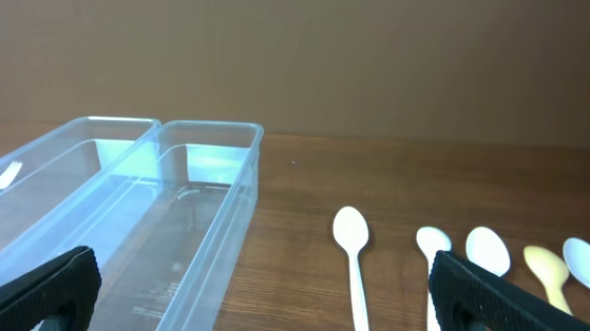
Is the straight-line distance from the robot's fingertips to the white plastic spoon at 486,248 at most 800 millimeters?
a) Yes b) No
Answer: a) Yes
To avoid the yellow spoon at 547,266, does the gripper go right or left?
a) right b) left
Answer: b) left
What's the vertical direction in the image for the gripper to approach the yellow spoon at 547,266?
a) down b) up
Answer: a) down
